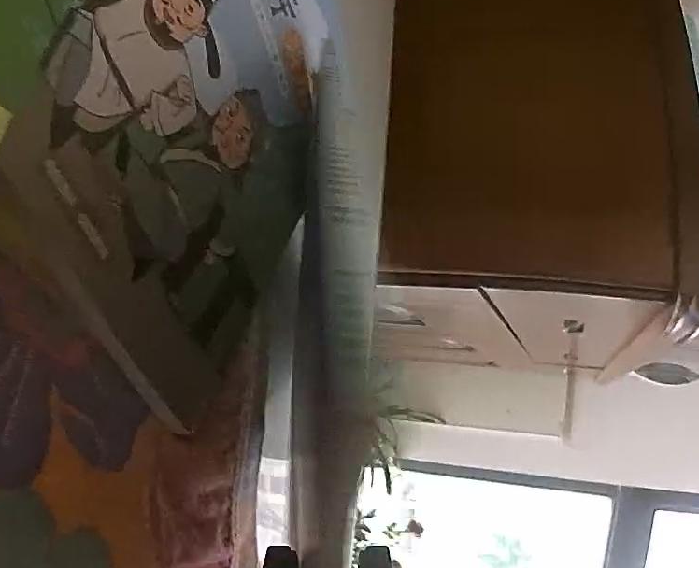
What's nearer the camera in this picture, point (204,207) or point (538,291)?
a: point (204,207)
b: point (538,291)
Answer:
a: point (204,207)
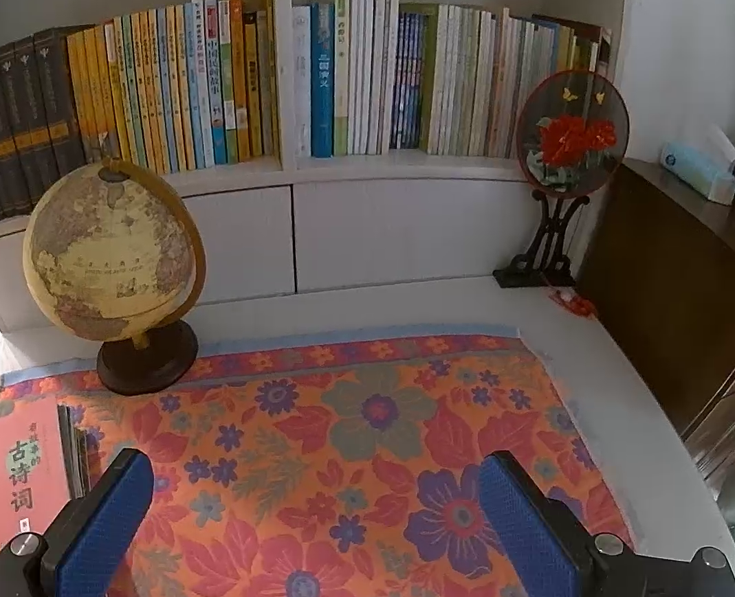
What's nearer the camera in this picture, point (505,370) or point (249,420)?
a: point (505,370)
b: point (249,420)
Answer:
b: point (249,420)
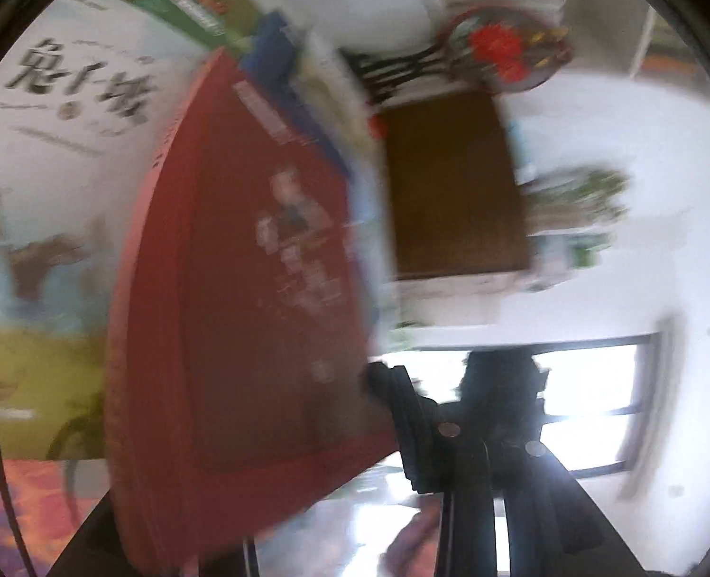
What's nearer the camera in this picture, point (434,532) or point (534,124)?
a: point (534,124)
b: point (434,532)
Answer:
b: point (434,532)
